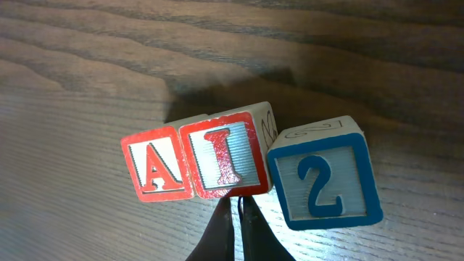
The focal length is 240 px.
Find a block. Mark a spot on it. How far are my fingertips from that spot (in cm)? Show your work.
Where the fingertips would meet: pixel (229, 215), depth ≈ 9.5 cm
Block: pixel (317, 154), depth ≈ 7.2 cm
Ahead = object depth − fingertip depth = 7.2 − 9.5 = -2.3 cm
Right of the fingertips ≈ 2.7 cm
Down from the fingertips ≈ -2.7 cm
Total distance = √(ahead² + right² + down²) = √((-2.3)² + 2.7² + (-2.7)²) = 4.5 cm
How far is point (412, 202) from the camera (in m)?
0.092
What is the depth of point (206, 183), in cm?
8.8
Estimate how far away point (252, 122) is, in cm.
7.7
